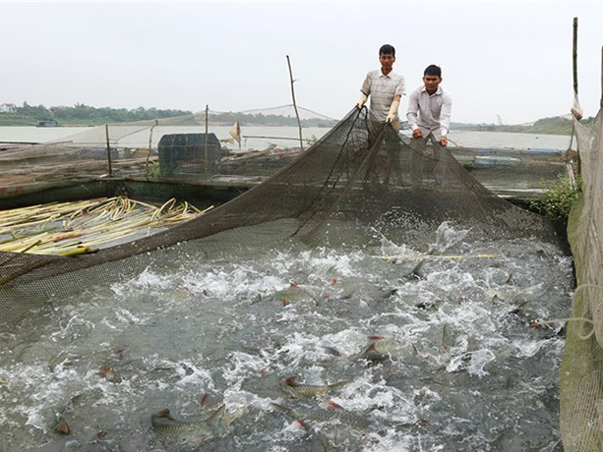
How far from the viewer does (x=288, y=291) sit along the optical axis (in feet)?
14.0

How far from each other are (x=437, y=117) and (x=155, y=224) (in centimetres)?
375

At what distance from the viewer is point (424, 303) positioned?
414 centimetres

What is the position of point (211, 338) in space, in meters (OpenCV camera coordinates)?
(-0.65, 0.80, 3.59)

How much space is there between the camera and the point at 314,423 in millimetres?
2661

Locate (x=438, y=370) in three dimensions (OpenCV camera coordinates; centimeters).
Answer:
(85, 91, 317)

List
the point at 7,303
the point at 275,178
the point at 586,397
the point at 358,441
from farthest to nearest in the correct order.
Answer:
the point at 275,178 → the point at 7,303 → the point at 358,441 → the point at 586,397

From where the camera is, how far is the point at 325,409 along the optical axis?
2.76 metres

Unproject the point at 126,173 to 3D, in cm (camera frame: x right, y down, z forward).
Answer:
(-309, -93, 888)

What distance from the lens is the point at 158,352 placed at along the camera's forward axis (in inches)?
133

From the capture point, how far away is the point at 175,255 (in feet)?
14.5

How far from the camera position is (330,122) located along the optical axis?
8749 mm

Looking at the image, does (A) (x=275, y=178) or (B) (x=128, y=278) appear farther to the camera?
(A) (x=275, y=178)

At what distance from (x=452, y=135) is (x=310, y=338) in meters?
6.28

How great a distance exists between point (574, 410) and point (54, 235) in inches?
216

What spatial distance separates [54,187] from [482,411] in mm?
7375

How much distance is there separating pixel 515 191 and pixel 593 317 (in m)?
4.82

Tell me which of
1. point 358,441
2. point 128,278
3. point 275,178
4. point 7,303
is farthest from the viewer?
point 275,178

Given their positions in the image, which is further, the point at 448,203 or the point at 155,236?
the point at 448,203

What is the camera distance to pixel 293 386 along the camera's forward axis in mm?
2935

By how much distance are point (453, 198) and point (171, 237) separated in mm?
2902

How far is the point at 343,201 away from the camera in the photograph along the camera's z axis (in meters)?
5.39

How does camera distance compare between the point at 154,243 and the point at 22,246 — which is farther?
the point at 22,246
